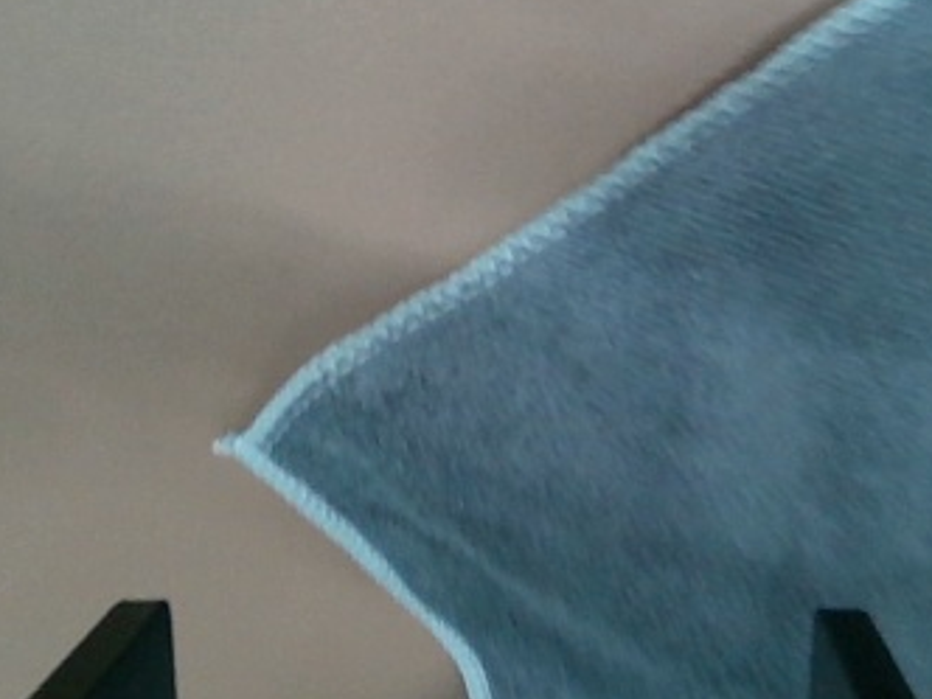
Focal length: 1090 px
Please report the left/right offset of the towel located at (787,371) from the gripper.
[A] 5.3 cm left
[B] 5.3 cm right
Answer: B
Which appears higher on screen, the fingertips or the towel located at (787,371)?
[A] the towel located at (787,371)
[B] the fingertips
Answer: A
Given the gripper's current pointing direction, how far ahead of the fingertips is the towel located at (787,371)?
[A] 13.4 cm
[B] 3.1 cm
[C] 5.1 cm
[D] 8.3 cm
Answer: C
